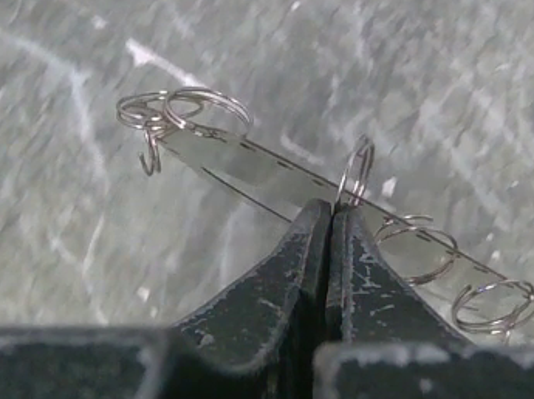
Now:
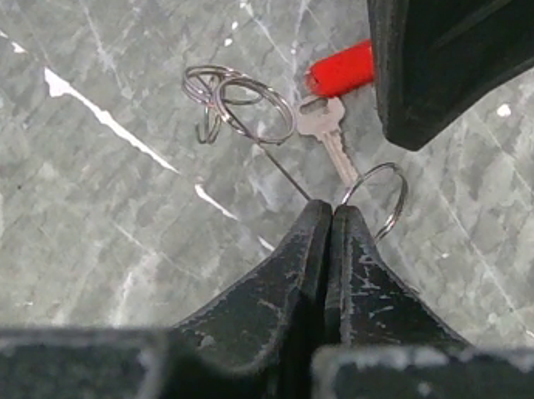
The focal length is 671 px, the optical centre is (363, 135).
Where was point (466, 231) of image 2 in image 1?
[532, 161]
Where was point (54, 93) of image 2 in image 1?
[139, 61]
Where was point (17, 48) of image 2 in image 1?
[99, 23]
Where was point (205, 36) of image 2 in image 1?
[273, 1]
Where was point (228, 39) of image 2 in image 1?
[295, 3]
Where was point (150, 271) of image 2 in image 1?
[248, 215]
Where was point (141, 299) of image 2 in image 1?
[243, 239]
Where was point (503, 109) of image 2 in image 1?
out of view
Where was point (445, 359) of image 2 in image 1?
on the gripper
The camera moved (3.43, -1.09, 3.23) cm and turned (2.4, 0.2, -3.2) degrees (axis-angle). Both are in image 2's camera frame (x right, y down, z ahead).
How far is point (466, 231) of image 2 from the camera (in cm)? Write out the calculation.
In image 1: (532, 161)
Lens distortion: small
With the camera's turn undone = (532, 161) rotated by (-2.4, -0.2, 3.2) degrees = (527, 199)
Shift in x = 527 − 466 = 61 px
Pixels from centre = 527 − 363 = 164 px
Depth = (focal length × move right − pixels from centre × move ahead) / shift = (671 × 3.43 − 164 × 3.23) / 61 = (2301.53 − 529.72) / 61 = 1771.81 / 61 = 29.0 cm
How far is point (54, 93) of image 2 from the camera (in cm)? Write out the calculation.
In image 1: (139, 61)
Lens distortion: small
With the camera's turn undone = (139, 61) rotated by (-2.4, -0.2, 3.2) degrees = (141, 77)
Shift in x = 141 − 54 = 87 px
Pixels from centre = 141 − 363 = -222 px
Depth = (focal length × move right − pixels from centre × move ahead) / shift = (671 × 3.43 − (-222) × 3.23) / 87 = (2301.53 − (-717.06)) / 87 = 3018.59 / 87 = 34.7 cm
